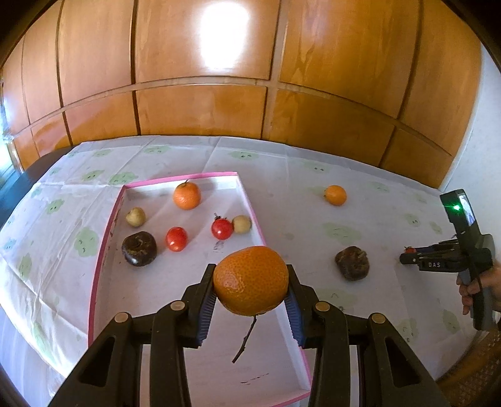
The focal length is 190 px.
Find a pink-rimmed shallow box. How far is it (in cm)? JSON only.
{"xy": [270, 373], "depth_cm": 13.1}
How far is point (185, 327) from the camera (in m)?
0.065
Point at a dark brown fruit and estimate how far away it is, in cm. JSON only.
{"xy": [352, 260], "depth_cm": 21.0}
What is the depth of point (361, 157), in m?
0.488
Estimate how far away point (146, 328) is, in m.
0.063
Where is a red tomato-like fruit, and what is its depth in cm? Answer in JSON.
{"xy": [176, 239], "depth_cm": 20.2}
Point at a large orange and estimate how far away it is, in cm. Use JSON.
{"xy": [251, 279], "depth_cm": 8.9}
